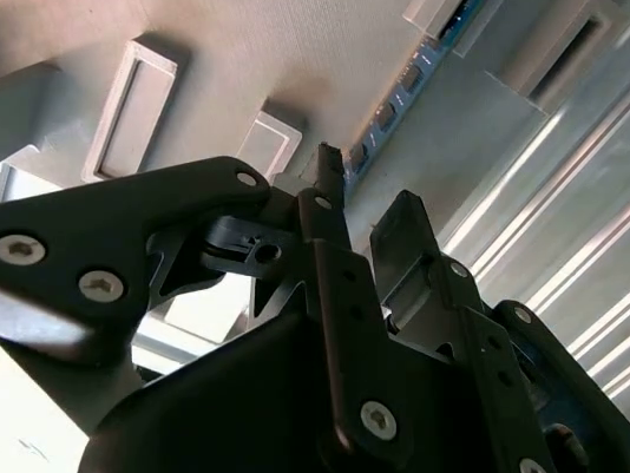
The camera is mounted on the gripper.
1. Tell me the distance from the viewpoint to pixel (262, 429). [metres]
The depth is 0.07 meters.
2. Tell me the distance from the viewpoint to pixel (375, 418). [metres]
The depth is 0.07 meters.
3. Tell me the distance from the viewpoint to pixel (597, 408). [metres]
The depth is 0.10 meters.
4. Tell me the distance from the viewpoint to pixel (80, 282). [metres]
The depth is 0.07 meters.
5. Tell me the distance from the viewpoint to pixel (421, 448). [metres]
The depth is 0.07 meters.
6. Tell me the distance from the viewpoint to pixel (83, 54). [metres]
The depth is 0.16 meters.
